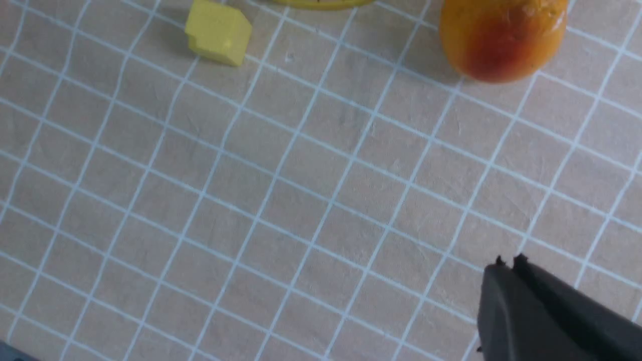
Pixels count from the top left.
Prompt: What depth would a depth sensor at the camera report for the surface at (144,168)?
Response: 0.368 m

Prompt: whats closer to the camera the surface at (397,21) or the surface at (462,35)
Response: the surface at (462,35)

Prompt: How far is the surface at (154,277) from where the picture was taken?
Response: 0.369 m

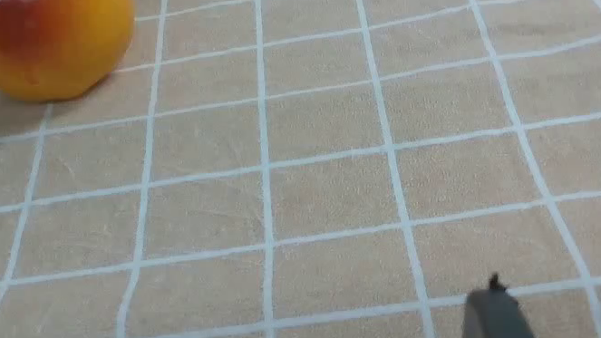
Prompt: What depth would a depth sensor at the camera report for the surface at (176,42)?
Response: 0.382 m

Prompt: whats closer to the camera the surface at (258,54) or the surface at (543,336)
Response: the surface at (543,336)

Prompt: How far is the surface at (394,54) from where the picture was taken?
Response: 0.348 m

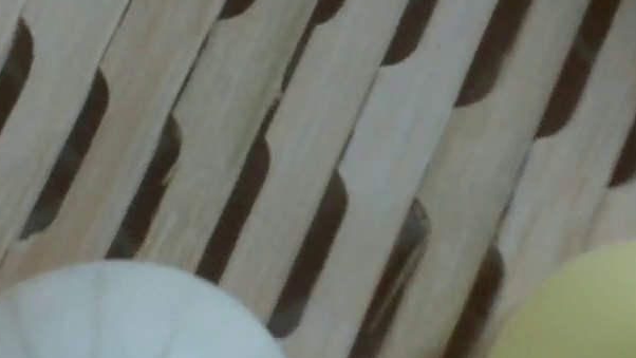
Prompt: What depth would a depth sensor at the camera report for the surface at (162,52)?
Response: 0.164 m

Prompt: whats closer to the camera the surface at (83,305) or the surface at (69,143)
Response: the surface at (83,305)

Prompt: How far is the surface at (632,94) from where the picture was taken?
Response: 0.167 m

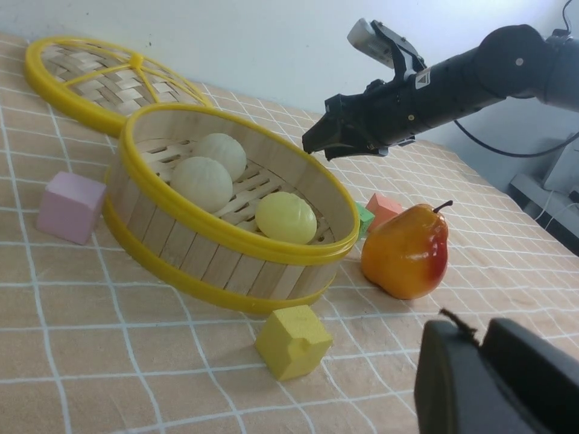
Prompt: What depth would a depth sensor at the camera report for the surface at (515,239)?
Response: 0.892 m

Prompt: whats closer to the camera the surface at (145,276) or the surface at (17,391)
Response: the surface at (17,391)

Prompt: How far is the surface at (26,107) from where the picture was taken?
Response: 0.511 m

